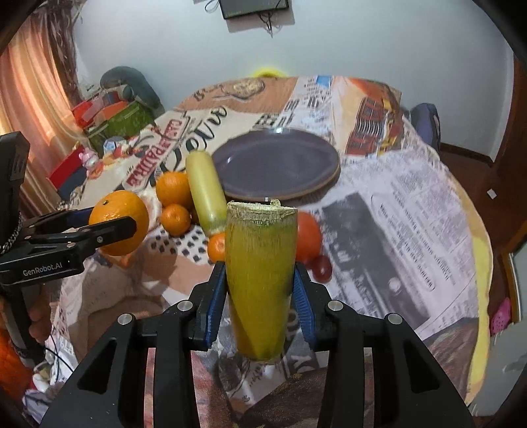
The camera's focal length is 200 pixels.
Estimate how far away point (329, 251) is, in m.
0.20
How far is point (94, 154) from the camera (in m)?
0.72
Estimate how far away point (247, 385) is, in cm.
11.9
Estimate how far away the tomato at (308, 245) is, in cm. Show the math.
Actual size ≈ 4.4 cm
Edges: (308, 263), (310, 214)
Size in pixels = √((310 - 308)² + (263 - 214)²) = 49 px
Distance = focal length × actual size / size in pixels = 200 × 4.4 / 49 = 18.0 cm
